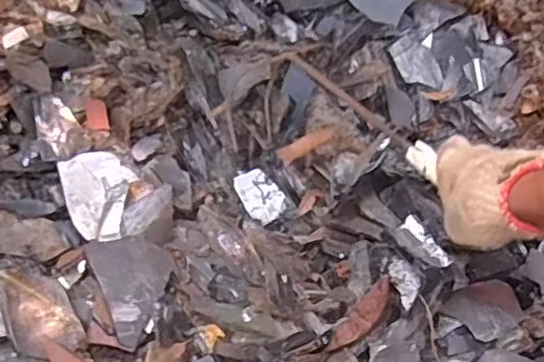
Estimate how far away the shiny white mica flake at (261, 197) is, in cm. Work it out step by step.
Opposite edges: (243, 172), (276, 221)
True span ≈ 6.9 cm
Apparent span = √((276 - 243)² + (221 - 172)²) = 59 px
Focal length ≈ 630 px
Distance from the camera = focal length × true span / apparent span = 630 × 6.9 / 59 = 73.7 cm
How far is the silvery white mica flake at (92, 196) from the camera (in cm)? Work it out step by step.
Opposite edges: (99, 151), (99, 242)
True span ≈ 9.4 cm
Apparent span = 242 - 151 = 91 px
Distance from the camera = focal length × true span / apparent span = 630 × 9.4 / 91 = 65.1 cm
